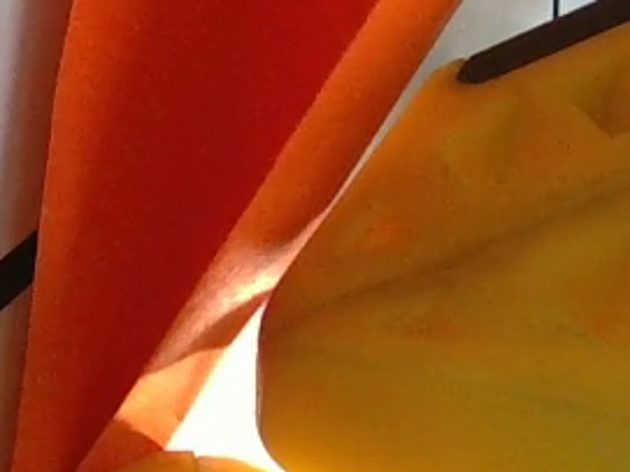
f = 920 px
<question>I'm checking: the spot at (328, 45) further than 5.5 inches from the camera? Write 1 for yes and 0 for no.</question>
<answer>0</answer>
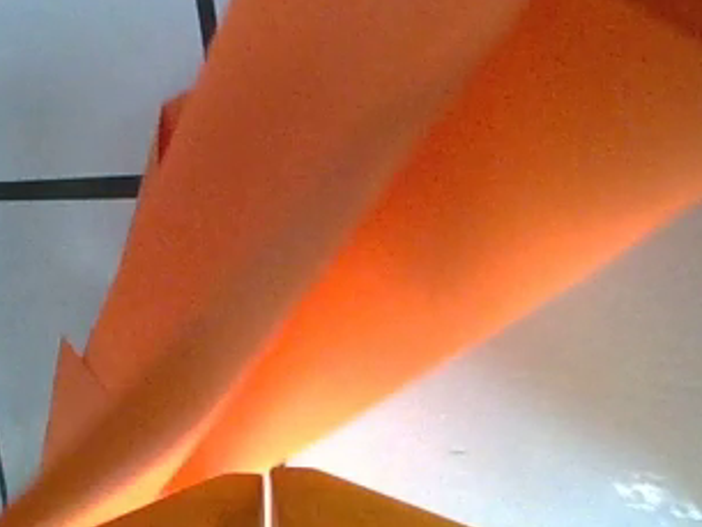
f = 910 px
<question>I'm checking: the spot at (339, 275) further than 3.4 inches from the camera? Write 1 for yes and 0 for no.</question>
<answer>1</answer>
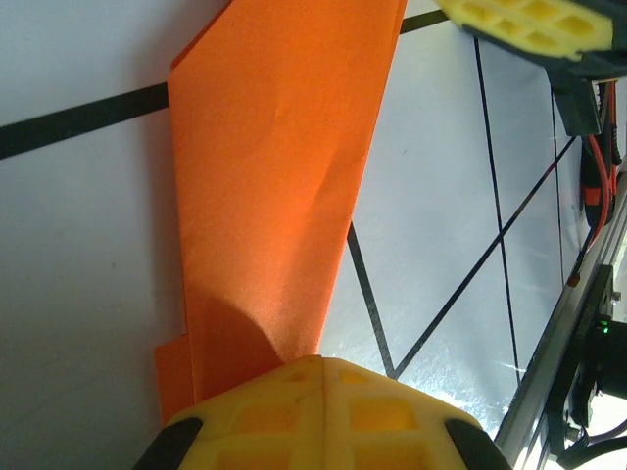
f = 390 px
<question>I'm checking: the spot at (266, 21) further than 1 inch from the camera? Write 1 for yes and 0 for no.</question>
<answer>1</answer>
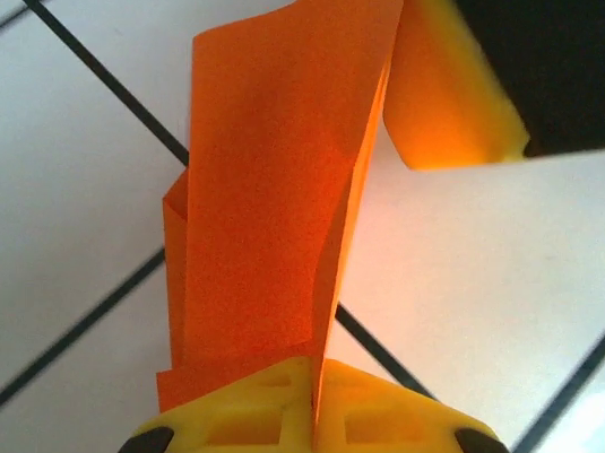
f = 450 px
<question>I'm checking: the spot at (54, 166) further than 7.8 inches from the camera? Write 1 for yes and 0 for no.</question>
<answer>0</answer>
